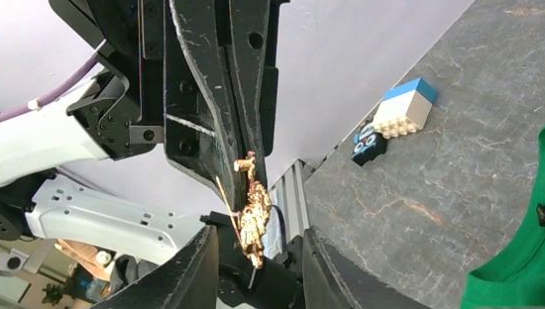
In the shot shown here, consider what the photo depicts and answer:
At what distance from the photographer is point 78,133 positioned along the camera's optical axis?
0.358m

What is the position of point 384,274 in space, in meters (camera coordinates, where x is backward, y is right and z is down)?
(-0.431, 0.115, 0.123)

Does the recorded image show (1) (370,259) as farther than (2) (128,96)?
Yes

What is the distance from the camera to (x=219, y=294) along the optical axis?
1.564 ft

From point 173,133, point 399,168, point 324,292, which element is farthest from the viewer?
point 399,168

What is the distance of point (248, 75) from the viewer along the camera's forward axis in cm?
18.9

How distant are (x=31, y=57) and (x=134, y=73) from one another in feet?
1.578

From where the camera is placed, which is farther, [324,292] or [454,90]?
[454,90]

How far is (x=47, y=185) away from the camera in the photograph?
0.472m

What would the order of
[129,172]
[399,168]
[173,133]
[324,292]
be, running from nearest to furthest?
[324,292], [173,133], [399,168], [129,172]

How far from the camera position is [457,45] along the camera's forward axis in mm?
572

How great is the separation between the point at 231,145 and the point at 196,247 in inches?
2.38

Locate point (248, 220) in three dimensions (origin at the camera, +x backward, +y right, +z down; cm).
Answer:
(-15.6, -0.9, 2.4)

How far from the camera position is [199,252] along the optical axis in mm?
112

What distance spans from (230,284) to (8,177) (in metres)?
0.256

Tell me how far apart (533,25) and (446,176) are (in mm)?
189

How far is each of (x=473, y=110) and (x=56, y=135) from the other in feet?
1.367

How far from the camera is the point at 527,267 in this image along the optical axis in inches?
11.93

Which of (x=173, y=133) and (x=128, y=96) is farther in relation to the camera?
(x=128, y=96)

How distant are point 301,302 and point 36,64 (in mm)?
561

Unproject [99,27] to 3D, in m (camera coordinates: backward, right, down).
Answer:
(-0.287, -0.115, -0.084)

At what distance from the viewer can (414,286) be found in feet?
1.277

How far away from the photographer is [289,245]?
61.8cm
